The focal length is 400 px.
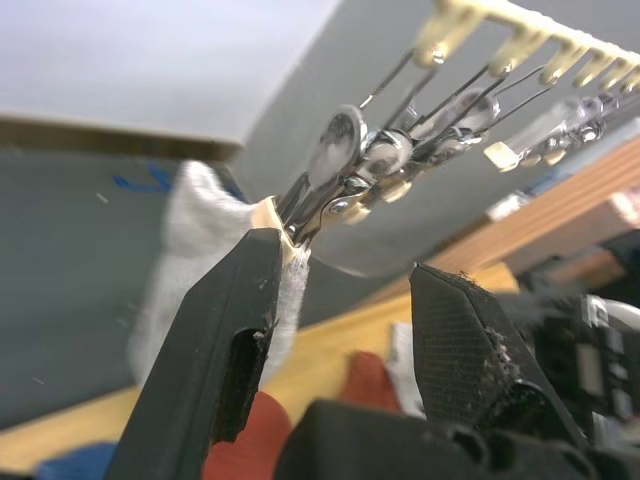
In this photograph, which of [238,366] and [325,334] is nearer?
[238,366]

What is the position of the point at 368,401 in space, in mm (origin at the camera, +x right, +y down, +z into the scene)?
(36, 122, 294)

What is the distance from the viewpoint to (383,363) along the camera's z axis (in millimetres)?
315

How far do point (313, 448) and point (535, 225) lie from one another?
55.1 centimetres

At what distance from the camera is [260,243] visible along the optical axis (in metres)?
0.085

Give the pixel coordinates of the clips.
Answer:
[335, 165]

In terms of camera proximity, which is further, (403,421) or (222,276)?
(222,276)

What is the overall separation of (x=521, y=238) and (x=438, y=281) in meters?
0.462

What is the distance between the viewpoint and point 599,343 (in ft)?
0.550

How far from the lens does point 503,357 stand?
6.5 cm

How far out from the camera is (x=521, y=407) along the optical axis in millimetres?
61

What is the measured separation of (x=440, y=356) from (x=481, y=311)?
0.042 ft

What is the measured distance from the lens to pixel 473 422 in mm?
65

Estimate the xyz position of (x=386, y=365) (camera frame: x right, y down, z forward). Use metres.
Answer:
(0.053, 0.102, 0.316)

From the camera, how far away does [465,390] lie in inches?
2.73

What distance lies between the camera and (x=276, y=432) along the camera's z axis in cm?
25.3

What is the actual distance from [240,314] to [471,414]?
4.3 centimetres
